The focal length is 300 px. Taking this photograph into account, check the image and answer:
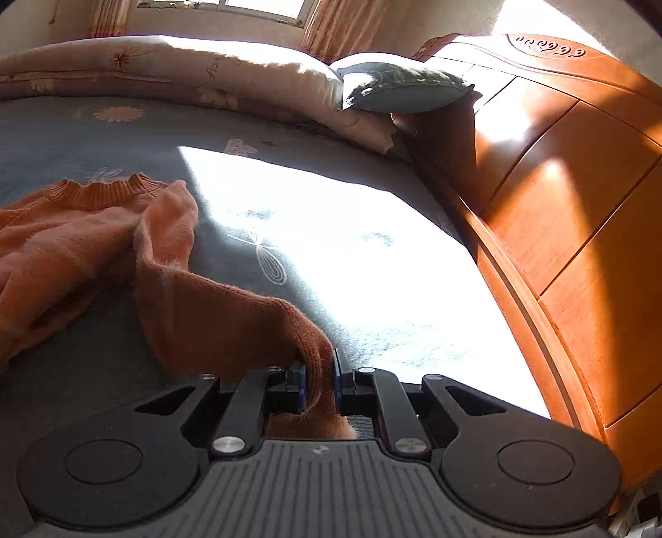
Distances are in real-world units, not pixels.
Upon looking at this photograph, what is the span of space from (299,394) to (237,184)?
0.47 m

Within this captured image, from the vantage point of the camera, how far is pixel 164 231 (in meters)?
0.25

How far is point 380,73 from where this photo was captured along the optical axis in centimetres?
73.8

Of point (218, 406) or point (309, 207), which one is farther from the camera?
point (309, 207)

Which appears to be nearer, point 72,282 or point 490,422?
point 490,422

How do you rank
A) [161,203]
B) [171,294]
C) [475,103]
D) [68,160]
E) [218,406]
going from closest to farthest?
[218,406]
[171,294]
[161,203]
[68,160]
[475,103]

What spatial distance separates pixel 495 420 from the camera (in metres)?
0.06

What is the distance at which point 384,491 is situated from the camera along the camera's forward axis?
0.04m

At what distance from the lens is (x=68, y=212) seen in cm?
30.4

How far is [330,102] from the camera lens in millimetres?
779

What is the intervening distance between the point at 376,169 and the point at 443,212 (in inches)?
8.32

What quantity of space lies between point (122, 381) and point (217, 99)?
0.86m

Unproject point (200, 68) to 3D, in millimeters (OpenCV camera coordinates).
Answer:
(-344, -620, 676)

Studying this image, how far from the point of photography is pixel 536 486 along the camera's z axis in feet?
0.12

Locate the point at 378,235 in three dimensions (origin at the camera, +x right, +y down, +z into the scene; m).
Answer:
(0.099, -0.084, 0.517)

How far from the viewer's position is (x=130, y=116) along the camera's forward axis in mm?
597

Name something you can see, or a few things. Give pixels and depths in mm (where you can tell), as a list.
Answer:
- bedsheet [331,231]: 480 mm
- wooden headboard [579,206]: 373 mm
- window [232,6]

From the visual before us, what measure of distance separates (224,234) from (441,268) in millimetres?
362
